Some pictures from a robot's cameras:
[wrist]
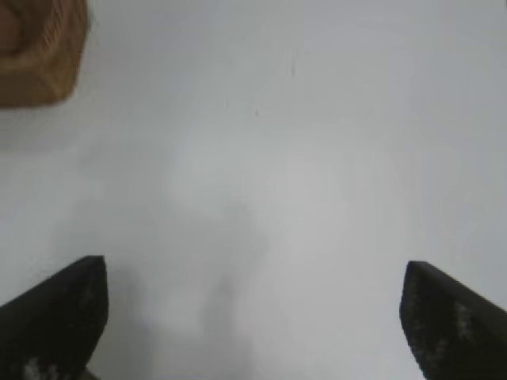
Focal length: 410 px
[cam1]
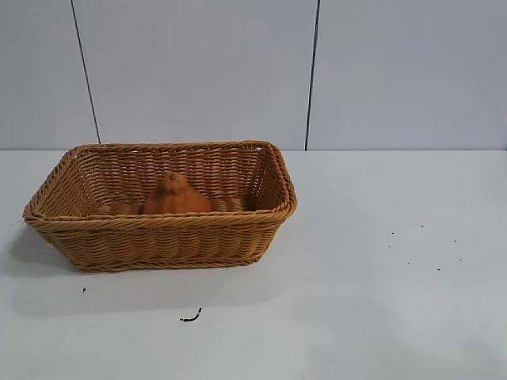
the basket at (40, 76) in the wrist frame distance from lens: 39.5 centimeters
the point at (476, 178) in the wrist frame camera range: 37.6 centimeters
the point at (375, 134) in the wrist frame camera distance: 40.5 centimeters
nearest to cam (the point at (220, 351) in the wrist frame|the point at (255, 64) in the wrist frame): the point at (220, 351) in the wrist frame
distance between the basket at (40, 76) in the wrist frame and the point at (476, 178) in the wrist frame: 42.2 centimeters
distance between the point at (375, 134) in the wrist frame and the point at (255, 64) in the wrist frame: 15.6 centimeters
